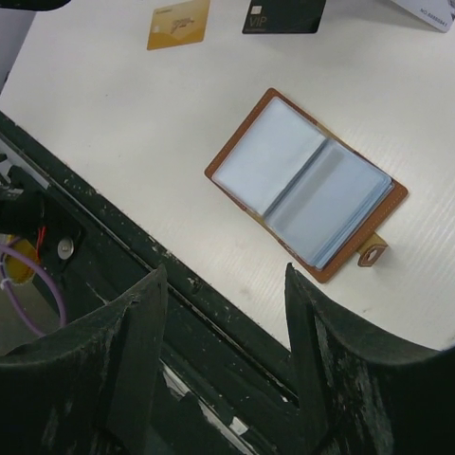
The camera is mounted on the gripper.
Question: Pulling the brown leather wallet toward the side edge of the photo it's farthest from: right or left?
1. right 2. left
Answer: 2. left

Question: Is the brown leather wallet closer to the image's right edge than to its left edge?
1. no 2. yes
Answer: 2. yes

